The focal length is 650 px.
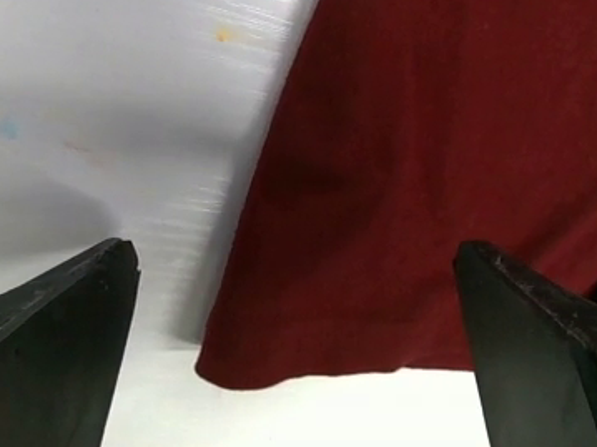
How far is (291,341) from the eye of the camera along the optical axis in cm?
18.2

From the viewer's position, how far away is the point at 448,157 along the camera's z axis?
0.548ft

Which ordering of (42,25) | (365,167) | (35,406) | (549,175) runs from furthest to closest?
(549,175)
(365,167)
(42,25)
(35,406)

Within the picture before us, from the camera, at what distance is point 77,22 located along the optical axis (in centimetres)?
12.5

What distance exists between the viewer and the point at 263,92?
146 millimetres

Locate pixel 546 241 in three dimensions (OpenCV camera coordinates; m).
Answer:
(0.075, 0.006, 0.196)

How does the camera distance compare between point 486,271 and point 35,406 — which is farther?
point 486,271

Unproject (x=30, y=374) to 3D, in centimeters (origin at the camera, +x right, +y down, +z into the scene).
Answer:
(-4.0, 2.2, 9.9)

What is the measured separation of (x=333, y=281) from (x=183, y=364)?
4.8 cm

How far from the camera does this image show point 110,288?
13.4cm

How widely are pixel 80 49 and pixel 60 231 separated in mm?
43

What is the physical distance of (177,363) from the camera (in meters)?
0.18

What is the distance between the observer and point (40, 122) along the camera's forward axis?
134 millimetres

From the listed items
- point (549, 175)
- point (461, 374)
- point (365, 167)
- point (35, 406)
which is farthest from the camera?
point (461, 374)

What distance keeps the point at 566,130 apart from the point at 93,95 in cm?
12.4

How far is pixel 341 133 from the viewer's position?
154 millimetres

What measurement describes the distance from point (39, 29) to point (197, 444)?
13.5 cm

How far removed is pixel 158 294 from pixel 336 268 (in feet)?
0.15

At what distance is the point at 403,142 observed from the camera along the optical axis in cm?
15.9

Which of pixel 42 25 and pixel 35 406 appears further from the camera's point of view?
pixel 42 25

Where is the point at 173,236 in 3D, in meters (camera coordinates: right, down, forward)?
(-0.030, 0.003, 0.160)

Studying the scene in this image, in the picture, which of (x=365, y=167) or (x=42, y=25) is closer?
(x=42, y=25)
